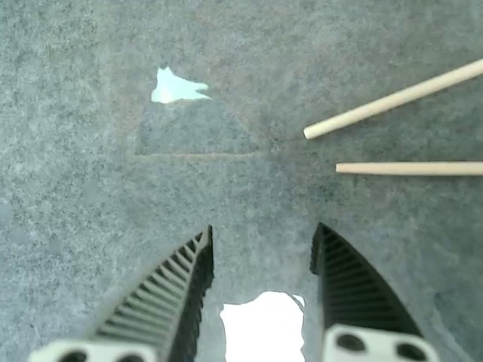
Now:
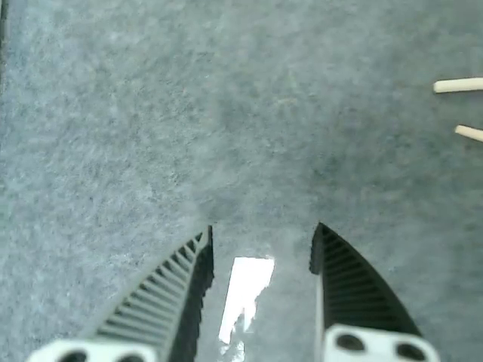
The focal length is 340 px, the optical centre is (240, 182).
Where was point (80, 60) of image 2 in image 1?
out of view
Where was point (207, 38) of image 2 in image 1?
[96, 145]
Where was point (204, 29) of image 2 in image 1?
[92, 138]
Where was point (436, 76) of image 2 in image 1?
[303, 122]
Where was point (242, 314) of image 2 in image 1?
out of view
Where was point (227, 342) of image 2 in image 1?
out of view
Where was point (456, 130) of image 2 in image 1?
[338, 167]
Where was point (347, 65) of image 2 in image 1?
[223, 134]
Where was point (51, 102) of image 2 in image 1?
out of view
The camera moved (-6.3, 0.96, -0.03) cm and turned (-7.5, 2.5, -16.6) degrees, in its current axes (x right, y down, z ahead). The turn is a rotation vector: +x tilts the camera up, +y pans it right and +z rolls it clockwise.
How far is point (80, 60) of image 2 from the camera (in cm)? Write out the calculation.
In image 1: out of view, so can't triangulate
Depth by eye ≈ 21.6 cm
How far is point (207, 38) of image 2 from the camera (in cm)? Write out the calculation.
In image 1: (96, 145)
Lens distortion: small
With the camera's turn undone = (96, 145) rotated by (7.5, -2.5, 16.6) degrees = (98, 54)
Shift in x = 98 - 207 = -109 px
Pixels from centre = 98 - 240 = -142 px
Depth = (focal length * move right - pixels from centre * move ahead) / shift = (340 * (-6.3) - (-142) * (-0.03)) / (-109) = (-2142 - 4.26) / (-109) = -2146.26 / (-109) = 19.7 cm
